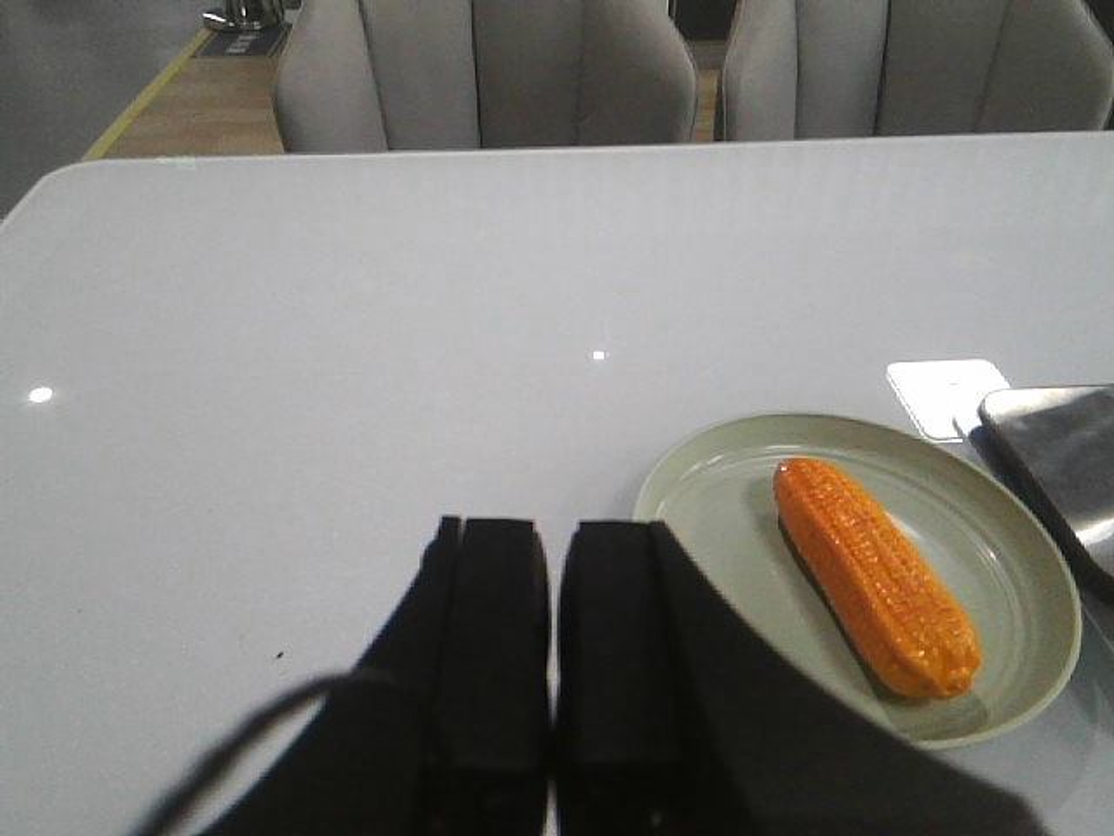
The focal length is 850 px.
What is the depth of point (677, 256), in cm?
67.6
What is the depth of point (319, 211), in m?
0.734
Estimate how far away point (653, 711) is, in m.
0.080
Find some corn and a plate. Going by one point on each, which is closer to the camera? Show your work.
Corn: at (911, 631), depth ≈ 34.4 cm
Plate: at (709, 488), depth ≈ 45.0 cm
Depths: 34.4 < 45.0
Closer to the camera: corn
